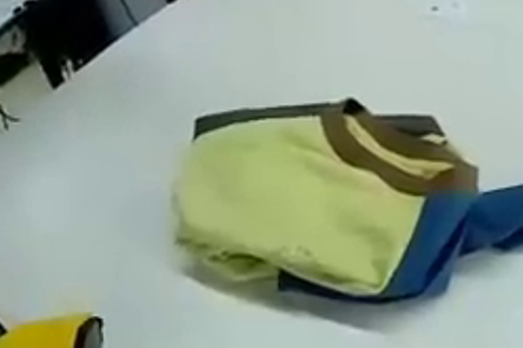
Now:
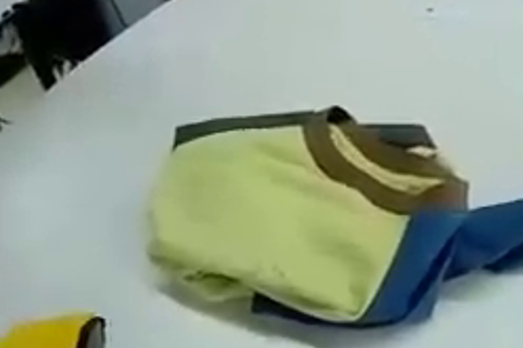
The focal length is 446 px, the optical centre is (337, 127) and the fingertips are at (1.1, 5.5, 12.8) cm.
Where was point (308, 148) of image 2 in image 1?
[326, 137]
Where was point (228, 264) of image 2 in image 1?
[255, 245]
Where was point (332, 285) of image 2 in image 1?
[355, 262]
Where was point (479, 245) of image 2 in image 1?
[489, 226]
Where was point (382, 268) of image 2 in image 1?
[401, 247]
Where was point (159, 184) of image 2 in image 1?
[183, 171]
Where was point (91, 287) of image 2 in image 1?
[114, 272]
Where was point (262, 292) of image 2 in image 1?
[288, 270]
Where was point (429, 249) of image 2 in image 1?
[443, 230]
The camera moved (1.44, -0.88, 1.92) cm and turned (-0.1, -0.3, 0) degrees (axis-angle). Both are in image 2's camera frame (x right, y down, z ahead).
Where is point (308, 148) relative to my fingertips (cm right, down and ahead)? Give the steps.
Same point in image 1: (326, 137)
Lens distortion: small
Corrected for the turn = (326, 137) rotated by (0.1, 0.3, 0) degrees = (328, 136)
Parallax in x = 328 - 308 = 20 px
Pixels from centre = 328 - 337 = -9 px
Depth = (focal length × move right - pixels from centre × move ahead) / parallax = (446 × 1.44 - (-9) × 1.92) / 20 = (642.24 - (-17.28)) / 20 = 659.52 / 20 = 33.0 cm
Right of the camera = (x - centre x) × depth / focal length = (308 - 337) × 33.0 / 446 = -2.1 cm
Down from the camera = (y - centre y) × depth / focal length = (148 - 127) × 33.0 / 446 = 1.6 cm
Offset = (right, down, depth) - fingertips = (-2.1, 1.6, 33.0) - (1.1, 5.5, 12.8) = (-3.2, -3.9, 20.2) cm
Would the fingertips close on that exact spot? no
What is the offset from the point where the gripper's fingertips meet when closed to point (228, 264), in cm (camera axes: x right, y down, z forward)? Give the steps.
Same point in image 1: (255, 245)
Lens distortion: too large to triangulate
Estimated depth ≈ 24.9 cm
Right of the camera ≈ -6.5 cm
Down from the camera ≈ 8.1 cm
Offset = (right, down, depth) - fingertips = (-6.5, 8.1, 24.9) - (1.1, 5.5, 12.8) = (-7.6, 2.6, 12.1) cm
Would the fingertips close on that exact spot? no
